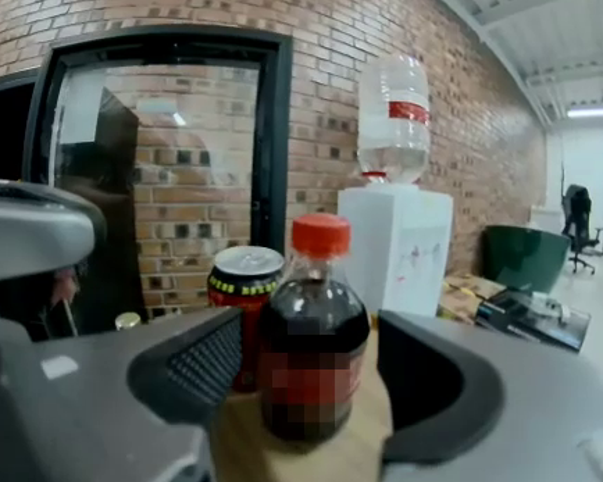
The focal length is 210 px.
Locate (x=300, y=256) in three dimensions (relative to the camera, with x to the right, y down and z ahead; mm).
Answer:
(0, 7, 94)

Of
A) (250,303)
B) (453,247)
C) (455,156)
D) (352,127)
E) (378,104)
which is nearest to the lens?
(250,303)

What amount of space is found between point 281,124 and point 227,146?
7.8 cm

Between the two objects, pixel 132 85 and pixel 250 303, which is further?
pixel 132 85

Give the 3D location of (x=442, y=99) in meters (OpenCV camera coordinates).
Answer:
(0.857, -0.829, 0.936)

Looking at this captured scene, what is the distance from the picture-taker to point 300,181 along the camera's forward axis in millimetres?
741

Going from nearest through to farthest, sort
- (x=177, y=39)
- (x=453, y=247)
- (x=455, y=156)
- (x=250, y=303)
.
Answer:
(x=250, y=303) → (x=177, y=39) → (x=455, y=156) → (x=453, y=247)

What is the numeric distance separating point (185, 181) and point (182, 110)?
94mm

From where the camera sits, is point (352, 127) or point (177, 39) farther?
point (352, 127)

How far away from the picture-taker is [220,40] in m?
0.184

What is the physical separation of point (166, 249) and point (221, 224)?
85mm

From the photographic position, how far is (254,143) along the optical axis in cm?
24.6

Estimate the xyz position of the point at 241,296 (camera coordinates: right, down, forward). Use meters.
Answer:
(-0.040, 0.037, 0.136)

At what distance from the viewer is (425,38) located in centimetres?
80.2

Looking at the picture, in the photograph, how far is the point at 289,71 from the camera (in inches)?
8.26

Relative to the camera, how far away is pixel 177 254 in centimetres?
26.4

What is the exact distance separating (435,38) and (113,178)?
1.759 metres

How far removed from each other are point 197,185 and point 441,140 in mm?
1300

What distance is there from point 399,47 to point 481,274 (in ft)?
5.783

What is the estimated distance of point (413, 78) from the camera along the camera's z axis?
1.623 feet

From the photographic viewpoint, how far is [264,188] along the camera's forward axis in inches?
9.60

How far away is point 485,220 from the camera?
4.503 ft

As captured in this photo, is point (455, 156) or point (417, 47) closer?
point (417, 47)
